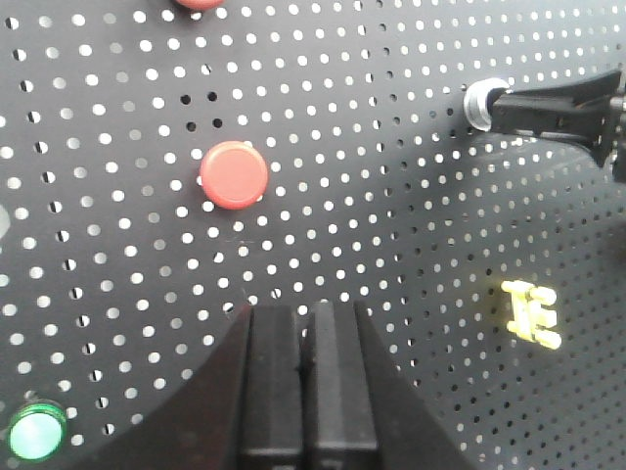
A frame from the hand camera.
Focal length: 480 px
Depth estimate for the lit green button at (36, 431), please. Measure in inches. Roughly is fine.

It's 10 inches away.

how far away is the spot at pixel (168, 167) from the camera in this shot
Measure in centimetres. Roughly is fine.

About 28 centimetres.

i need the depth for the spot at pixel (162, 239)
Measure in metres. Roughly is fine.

It's about 0.28 metres away.

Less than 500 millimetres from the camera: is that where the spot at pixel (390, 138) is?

Yes.

